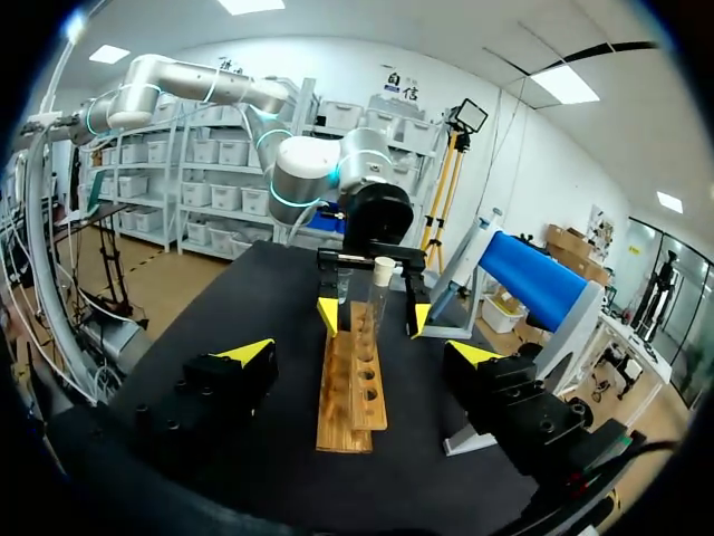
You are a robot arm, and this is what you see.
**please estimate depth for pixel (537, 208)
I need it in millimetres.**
Approximately 2475 millimetres

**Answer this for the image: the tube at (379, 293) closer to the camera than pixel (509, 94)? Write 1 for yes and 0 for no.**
1

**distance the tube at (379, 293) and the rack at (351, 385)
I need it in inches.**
Approximately 4.4 inches

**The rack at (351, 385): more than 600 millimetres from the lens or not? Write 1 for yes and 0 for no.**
0

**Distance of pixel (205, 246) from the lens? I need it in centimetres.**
Approximately 200.4 centimetres

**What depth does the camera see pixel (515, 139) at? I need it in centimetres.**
Approximately 214.7 centimetres

